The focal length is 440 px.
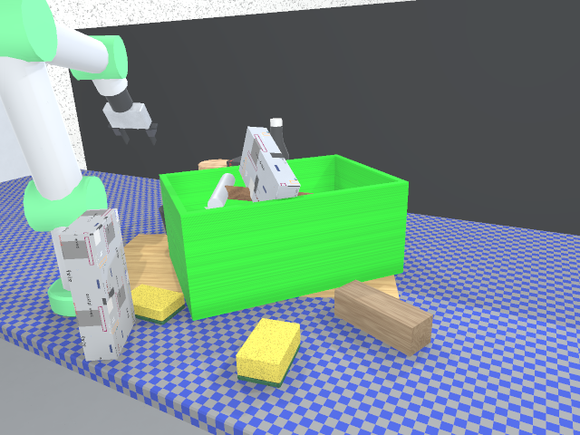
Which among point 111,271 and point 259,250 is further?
point 259,250

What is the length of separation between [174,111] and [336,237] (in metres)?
0.998

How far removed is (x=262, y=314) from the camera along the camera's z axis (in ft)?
2.262

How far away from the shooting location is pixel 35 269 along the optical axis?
0.865 metres

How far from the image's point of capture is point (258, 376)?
538mm

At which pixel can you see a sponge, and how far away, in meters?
[268, 352], 0.540 meters

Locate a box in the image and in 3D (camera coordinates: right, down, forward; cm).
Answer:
(99, 282), at (-23.9, 8.1, 55.6)

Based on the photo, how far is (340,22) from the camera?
3.787 ft

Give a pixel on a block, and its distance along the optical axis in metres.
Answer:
(383, 316), 0.603 metres

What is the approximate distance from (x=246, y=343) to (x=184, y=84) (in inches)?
44.00

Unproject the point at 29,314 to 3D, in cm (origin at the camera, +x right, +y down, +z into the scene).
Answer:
(-41.7, 15.5, 71.1)

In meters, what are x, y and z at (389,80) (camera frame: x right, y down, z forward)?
(0.255, -0.353, 1.141)

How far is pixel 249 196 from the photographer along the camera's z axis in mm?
785

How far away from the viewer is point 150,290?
71.8 centimetres

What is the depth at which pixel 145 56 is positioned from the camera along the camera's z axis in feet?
4.920

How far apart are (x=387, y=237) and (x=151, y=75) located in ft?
3.644

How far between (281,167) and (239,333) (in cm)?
26.3

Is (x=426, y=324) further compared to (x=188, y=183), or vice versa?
(x=188, y=183)

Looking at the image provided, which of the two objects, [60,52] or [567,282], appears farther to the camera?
[567,282]

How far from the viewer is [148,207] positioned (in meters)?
1.220
